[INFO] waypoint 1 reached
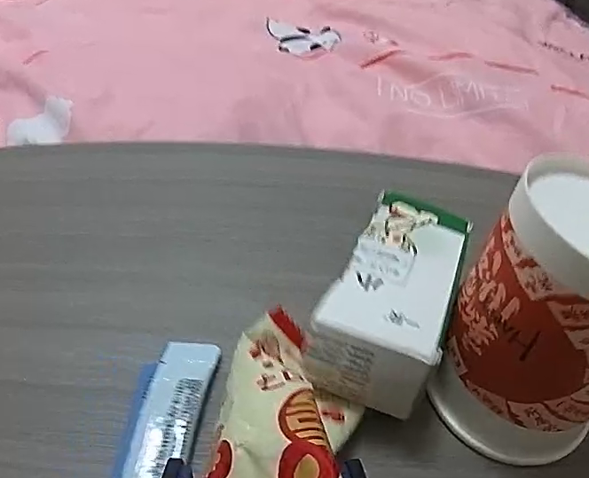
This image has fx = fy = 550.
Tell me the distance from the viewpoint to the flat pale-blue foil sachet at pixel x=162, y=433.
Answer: 6.1in
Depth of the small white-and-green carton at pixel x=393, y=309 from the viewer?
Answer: 6.4in
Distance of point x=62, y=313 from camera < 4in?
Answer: Nope
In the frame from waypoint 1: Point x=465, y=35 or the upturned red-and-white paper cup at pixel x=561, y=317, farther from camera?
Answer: Point x=465, y=35
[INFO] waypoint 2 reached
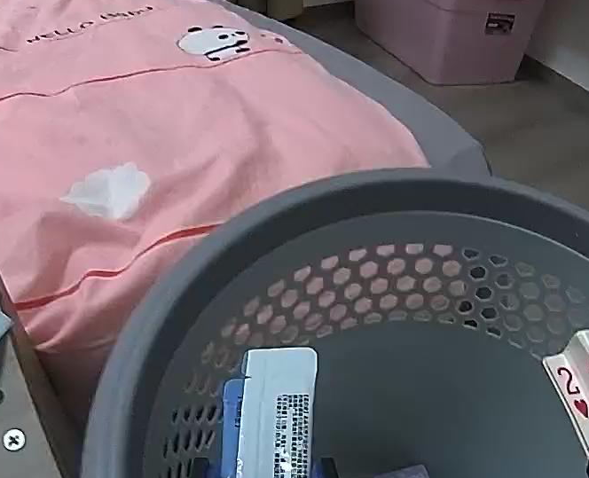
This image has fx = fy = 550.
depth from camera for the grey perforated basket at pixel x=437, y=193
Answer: 9.4in
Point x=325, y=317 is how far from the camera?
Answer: 10.5in
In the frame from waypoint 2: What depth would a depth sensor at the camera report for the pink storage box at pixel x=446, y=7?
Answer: 61.8in
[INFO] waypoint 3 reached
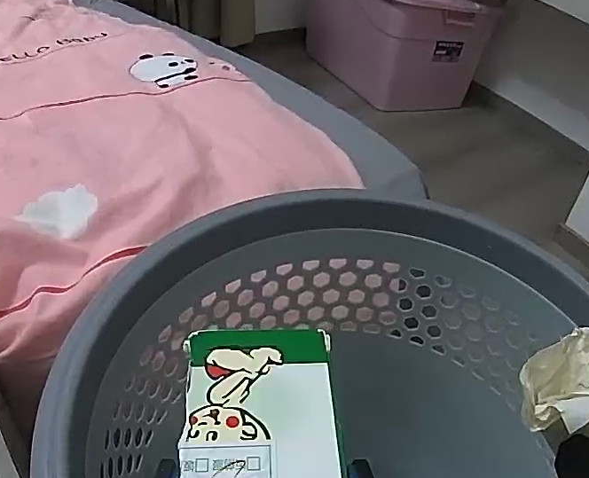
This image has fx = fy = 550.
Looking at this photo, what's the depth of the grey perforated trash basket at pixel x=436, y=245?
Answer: 10.8in
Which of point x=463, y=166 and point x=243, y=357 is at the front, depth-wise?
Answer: Point x=243, y=357
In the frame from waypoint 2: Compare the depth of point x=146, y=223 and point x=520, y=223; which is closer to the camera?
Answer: Point x=520, y=223
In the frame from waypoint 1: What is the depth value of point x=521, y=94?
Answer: 18.7in
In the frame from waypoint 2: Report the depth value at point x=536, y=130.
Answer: 63.6in
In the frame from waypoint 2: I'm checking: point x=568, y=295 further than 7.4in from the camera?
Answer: Yep
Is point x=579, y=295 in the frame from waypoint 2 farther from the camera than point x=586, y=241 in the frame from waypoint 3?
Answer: Nope
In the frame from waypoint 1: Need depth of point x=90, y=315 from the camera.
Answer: 7.6in
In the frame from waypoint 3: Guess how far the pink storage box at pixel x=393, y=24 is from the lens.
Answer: 65.0in
